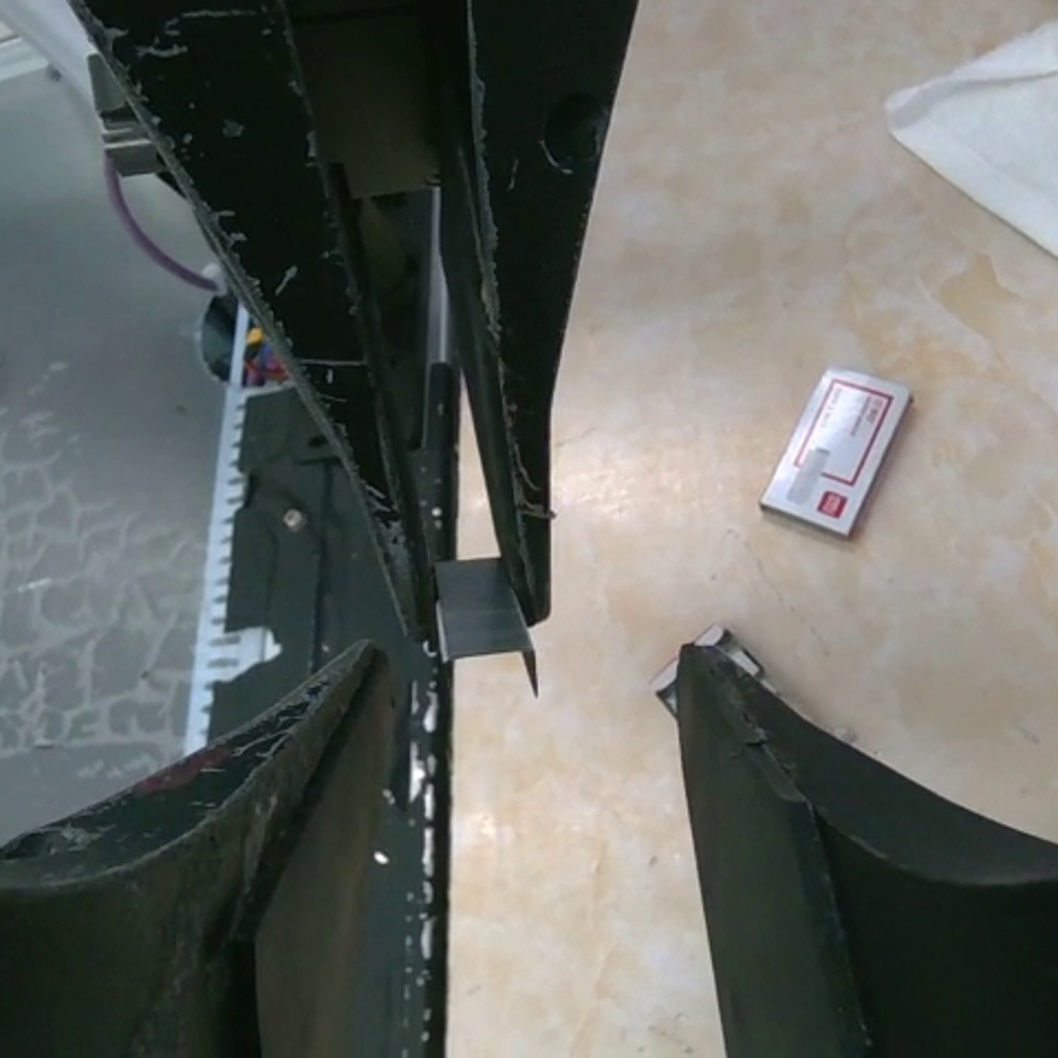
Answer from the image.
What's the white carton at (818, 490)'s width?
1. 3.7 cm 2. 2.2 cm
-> 1. 3.7 cm
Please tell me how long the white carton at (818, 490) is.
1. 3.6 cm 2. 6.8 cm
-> 2. 6.8 cm
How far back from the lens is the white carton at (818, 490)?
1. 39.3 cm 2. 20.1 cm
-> 1. 39.3 cm
